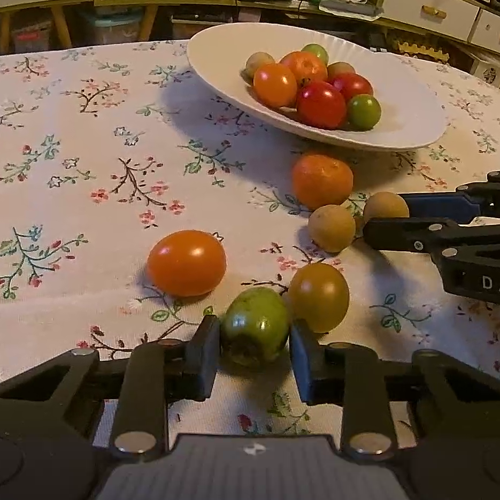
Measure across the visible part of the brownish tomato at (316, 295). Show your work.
Real span ≈ 3.0 cm
Endpoints: (292, 277), (345, 316)
Span in pixels = sqrt((345 - 292)^2 + (316 - 277)^2) = 66 px
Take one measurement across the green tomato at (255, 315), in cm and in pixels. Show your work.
Real span ≈ 3.2 cm
Endpoints: (255, 286), (255, 367)
Span in pixels = 367 - 286 = 81 px
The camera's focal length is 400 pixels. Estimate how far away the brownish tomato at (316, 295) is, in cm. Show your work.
Depth = focal length * real span / span in pixels = 400 * 3.0 / 66 = 18.2 cm
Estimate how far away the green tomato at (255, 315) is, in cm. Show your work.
Depth = focal length * real span / span in pixels = 400 * 3.2 / 81 = 15.8 cm
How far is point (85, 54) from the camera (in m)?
0.34
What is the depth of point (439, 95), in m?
0.41
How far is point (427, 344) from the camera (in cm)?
18.5
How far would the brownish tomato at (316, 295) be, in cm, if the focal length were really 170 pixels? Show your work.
Depth = focal length * real span / span in pixels = 170 * 3.0 / 66 = 7.7 cm
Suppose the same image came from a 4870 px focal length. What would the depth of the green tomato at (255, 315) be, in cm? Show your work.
Depth = focal length * real span / span in pixels = 4870 * 3.2 / 81 = 192.4 cm
